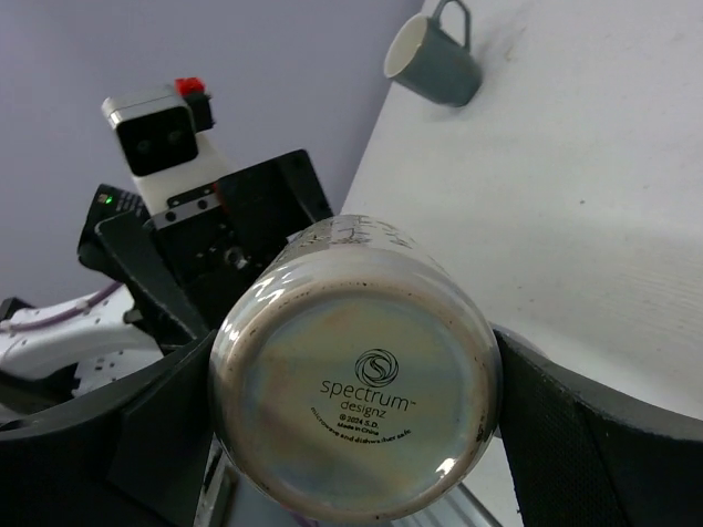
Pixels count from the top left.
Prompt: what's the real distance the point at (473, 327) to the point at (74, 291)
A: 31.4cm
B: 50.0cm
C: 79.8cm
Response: C

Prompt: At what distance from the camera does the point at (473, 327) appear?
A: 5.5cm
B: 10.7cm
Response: B

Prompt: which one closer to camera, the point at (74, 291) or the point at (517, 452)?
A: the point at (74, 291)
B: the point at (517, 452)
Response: B

